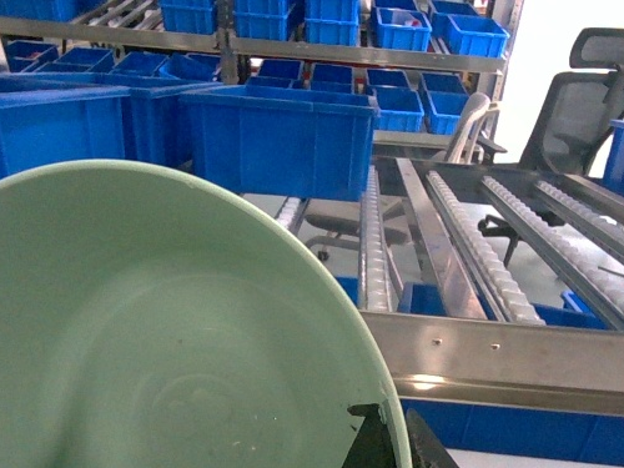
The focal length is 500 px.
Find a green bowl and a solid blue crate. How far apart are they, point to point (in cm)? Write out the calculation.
Green bowl: pixel (155, 365), depth ≈ 13.4 cm
Solid blue crate: pixel (246, 134), depth ≈ 88.3 cm
Offset in the image plane ≈ 35.0 cm
Depth offset = 88.3 − 13.4 = 74.9 cm
Total distance = √(offset in the image plane² + depth offset²) = √(35.0² + 74.9²) = 82.7 cm
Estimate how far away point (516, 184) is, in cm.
132.4
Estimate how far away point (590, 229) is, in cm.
101.7
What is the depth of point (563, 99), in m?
1.876
